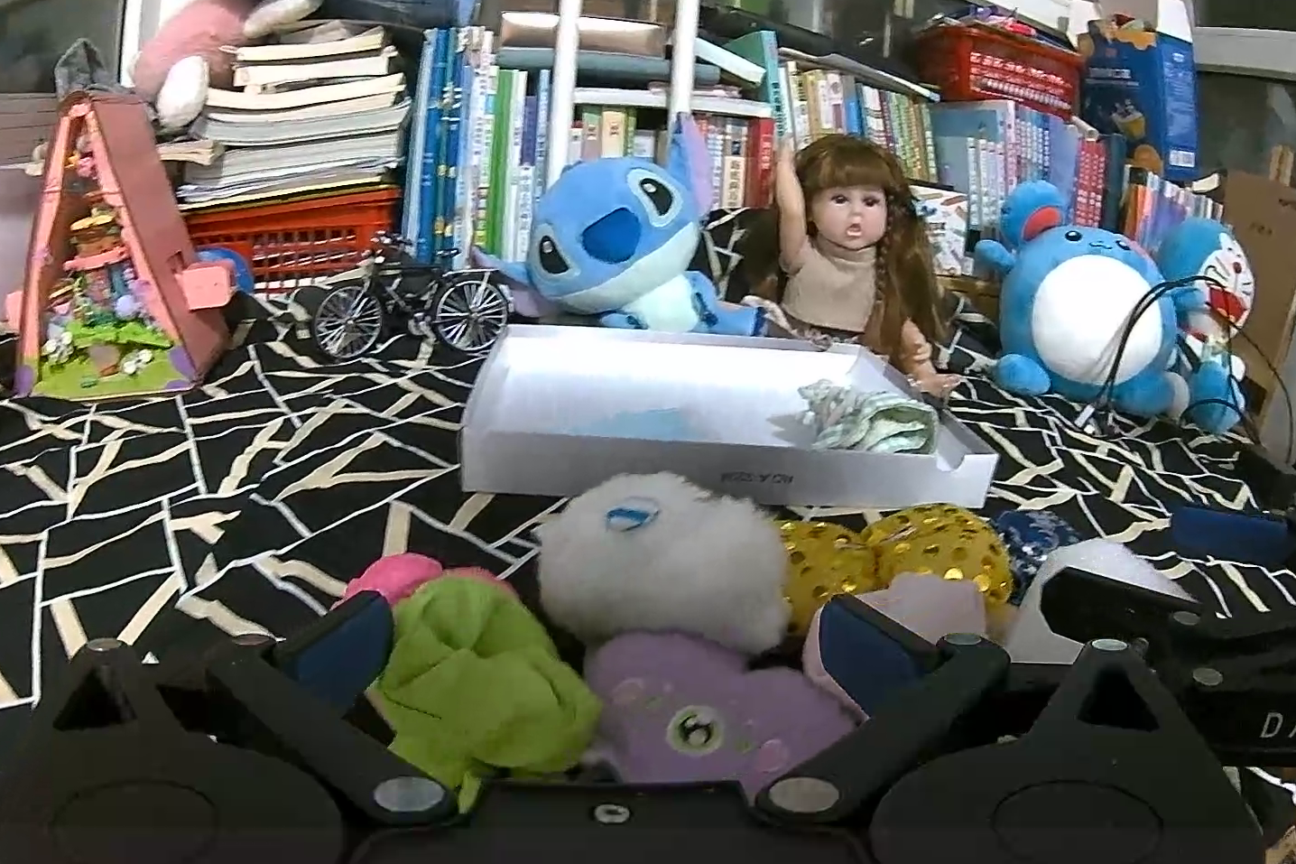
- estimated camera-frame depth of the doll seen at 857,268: 56.3 cm
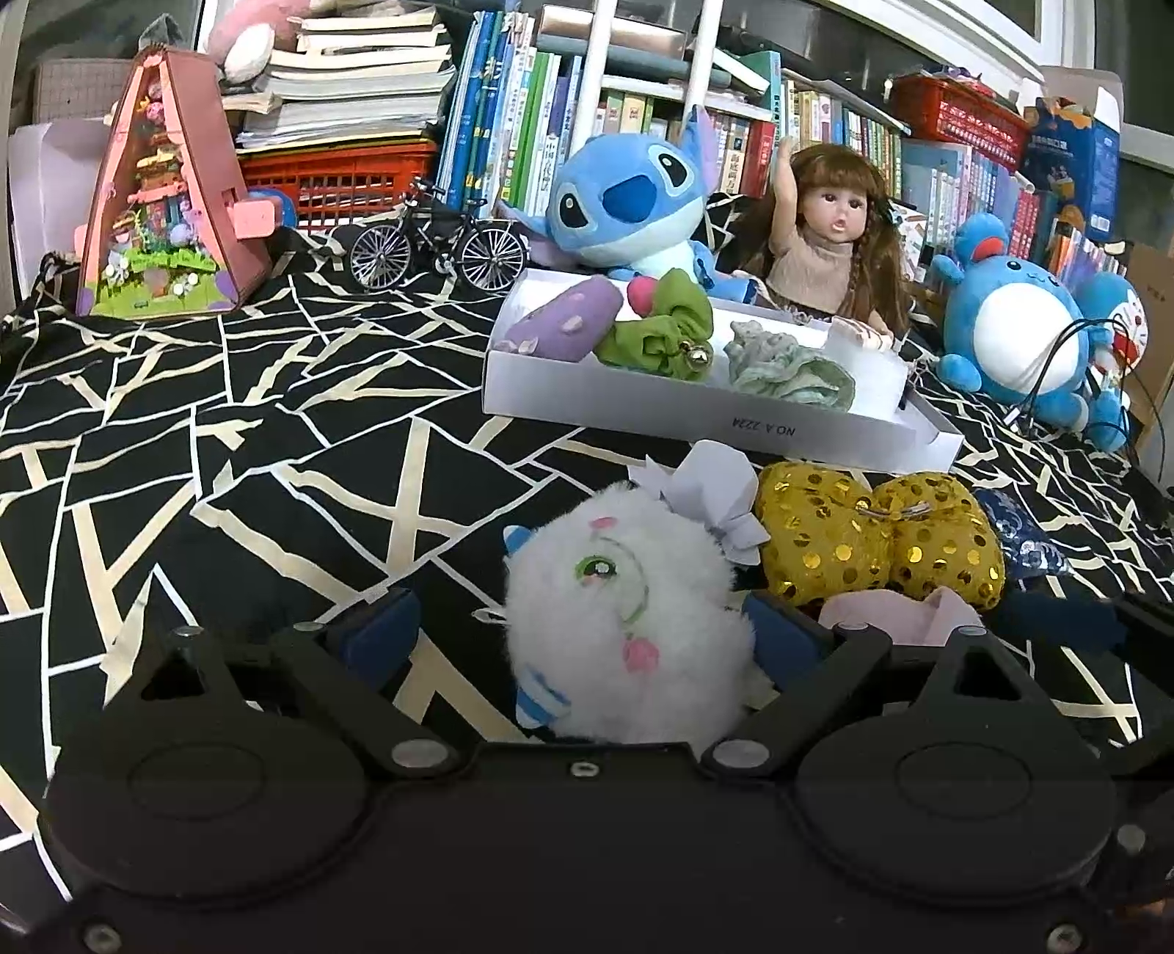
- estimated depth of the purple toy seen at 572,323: 26.7 cm
